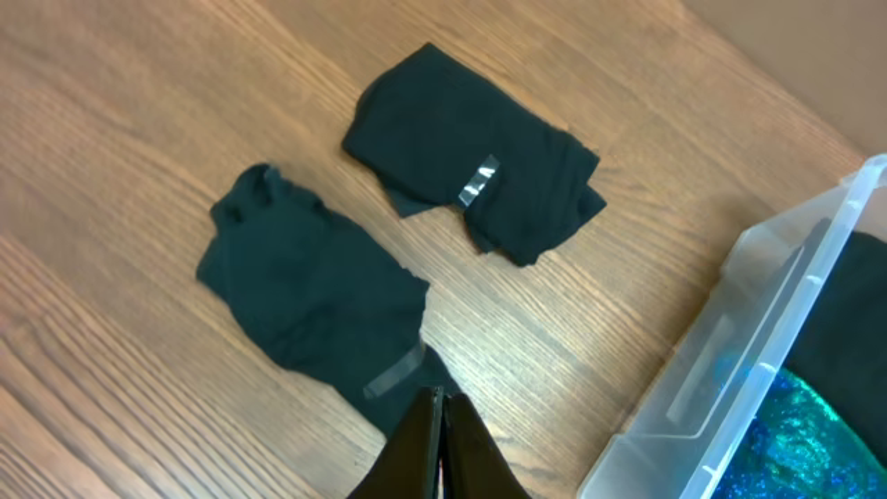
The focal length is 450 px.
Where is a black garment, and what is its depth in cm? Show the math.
Location: (438, 122)
Endpoints: (363, 94), (574, 232)
Apparent size = √((574 - 363)² + (232 - 94)²) = 252 px
Real size ≈ 23.0 cm
Distance from the camera = focal length · real size / apparent size = 450 · 23.0 / 252 = 41.1 cm
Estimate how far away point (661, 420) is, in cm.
36.6
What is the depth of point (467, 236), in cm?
41.2
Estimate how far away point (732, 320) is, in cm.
38.7
